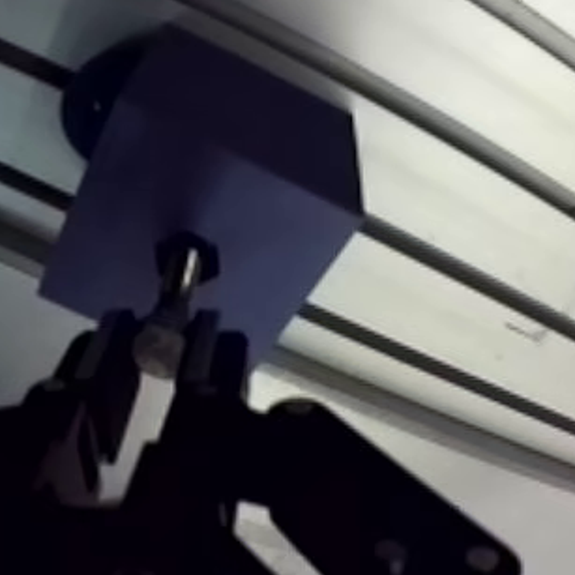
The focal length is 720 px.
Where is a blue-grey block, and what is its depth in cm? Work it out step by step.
Location: (223, 162)
Opposite edges: (93, 153), (326, 269)
Size in pixels = sqrt((326 - 93)^2 + (269 - 153)^2) = 260 px
True size ≈ 7.3 cm
Distance = focal length * true size / size in pixels = 720 * 7.3 / 260 = 20.2 cm
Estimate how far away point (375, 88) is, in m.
0.253
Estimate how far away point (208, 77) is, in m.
0.217
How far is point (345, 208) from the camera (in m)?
0.197
